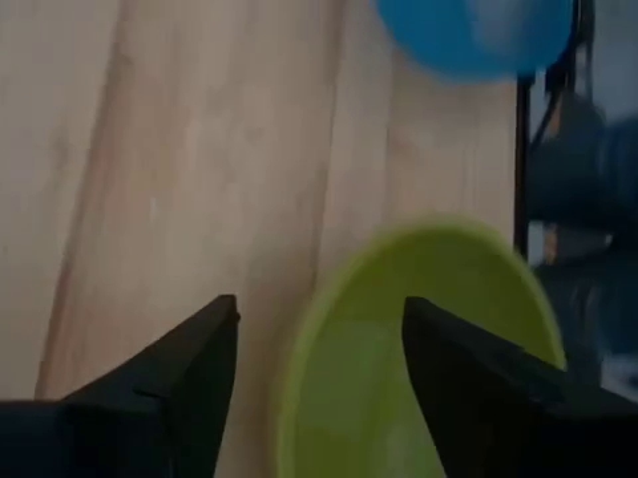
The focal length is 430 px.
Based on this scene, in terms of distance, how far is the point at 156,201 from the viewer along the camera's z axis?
0.217m

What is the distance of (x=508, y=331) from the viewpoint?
0.259m

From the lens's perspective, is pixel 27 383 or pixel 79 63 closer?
pixel 27 383

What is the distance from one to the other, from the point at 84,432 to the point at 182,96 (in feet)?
0.728

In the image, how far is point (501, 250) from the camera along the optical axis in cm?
24.0

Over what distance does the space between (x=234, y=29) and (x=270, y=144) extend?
0.232ft

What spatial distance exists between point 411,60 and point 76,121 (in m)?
0.245

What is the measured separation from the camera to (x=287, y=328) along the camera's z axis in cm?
25.1

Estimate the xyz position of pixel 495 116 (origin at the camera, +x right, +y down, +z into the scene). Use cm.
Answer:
(15.4, -10.8, 38.8)

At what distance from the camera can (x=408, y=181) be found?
0.320m

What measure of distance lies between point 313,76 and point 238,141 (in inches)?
2.92

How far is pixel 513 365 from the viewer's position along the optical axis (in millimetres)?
72

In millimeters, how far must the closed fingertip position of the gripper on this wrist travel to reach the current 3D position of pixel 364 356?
178

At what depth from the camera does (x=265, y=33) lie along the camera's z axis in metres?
0.265

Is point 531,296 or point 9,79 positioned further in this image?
point 531,296

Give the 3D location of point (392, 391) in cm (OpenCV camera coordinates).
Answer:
(4.8, 10.0, 28.6)

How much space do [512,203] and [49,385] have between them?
0.367 m

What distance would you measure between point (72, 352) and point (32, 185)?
0.079m

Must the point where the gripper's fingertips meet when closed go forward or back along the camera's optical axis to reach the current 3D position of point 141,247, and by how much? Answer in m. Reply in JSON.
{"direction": "forward", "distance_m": 0.100}

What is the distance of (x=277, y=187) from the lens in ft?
0.845

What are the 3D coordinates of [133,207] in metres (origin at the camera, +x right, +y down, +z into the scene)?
(-0.093, -0.016, 0.210)

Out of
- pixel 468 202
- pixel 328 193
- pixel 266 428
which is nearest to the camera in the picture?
pixel 266 428

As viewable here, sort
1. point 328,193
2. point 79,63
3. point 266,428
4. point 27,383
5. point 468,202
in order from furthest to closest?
point 468,202 > point 328,193 > point 266,428 > point 79,63 > point 27,383

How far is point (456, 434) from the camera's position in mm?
83

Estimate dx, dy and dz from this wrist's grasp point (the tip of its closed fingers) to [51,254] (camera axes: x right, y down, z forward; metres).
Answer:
(-0.125, -0.013, 0.078)

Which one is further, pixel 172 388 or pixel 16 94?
pixel 16 94

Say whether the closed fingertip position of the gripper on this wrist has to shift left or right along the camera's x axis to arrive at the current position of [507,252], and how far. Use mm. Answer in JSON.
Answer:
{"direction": "right", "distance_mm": 100}
